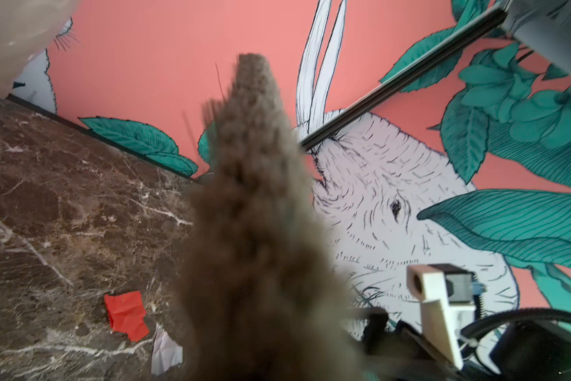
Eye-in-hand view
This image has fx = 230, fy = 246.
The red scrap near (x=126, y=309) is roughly 53 millimeters across.
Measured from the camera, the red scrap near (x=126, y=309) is 355 millimeters away.
